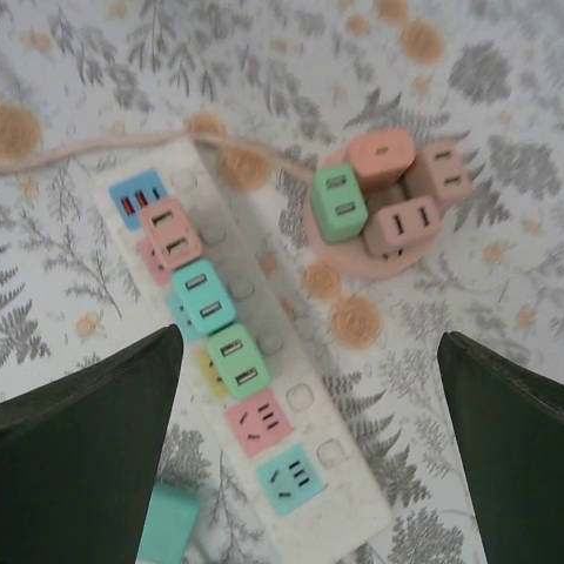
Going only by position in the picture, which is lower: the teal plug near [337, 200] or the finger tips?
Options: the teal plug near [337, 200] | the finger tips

the finger tips

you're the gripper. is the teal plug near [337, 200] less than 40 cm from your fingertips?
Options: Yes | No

Yes

